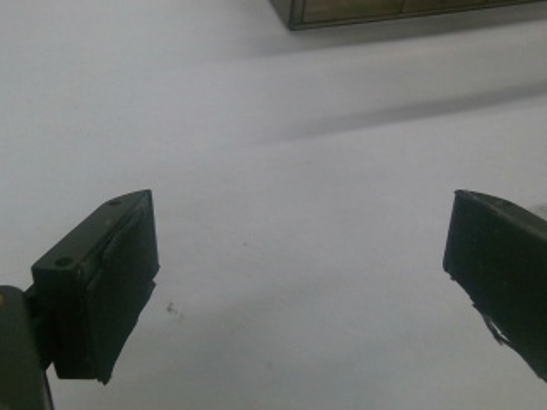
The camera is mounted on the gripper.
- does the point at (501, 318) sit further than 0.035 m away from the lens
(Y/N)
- Y
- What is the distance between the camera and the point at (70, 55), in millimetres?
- about 214 mm
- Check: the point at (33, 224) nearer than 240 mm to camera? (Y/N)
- Y
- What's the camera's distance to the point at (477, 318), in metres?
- about 0.143 m
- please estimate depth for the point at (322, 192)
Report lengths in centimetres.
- about 17.1 cm
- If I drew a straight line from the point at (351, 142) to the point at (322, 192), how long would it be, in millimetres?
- about 36 mm
